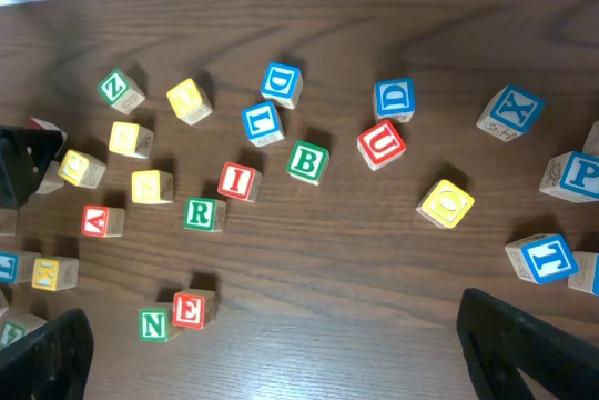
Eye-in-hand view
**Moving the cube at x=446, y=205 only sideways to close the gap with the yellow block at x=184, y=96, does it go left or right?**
left

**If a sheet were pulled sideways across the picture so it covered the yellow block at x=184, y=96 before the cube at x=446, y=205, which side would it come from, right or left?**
left

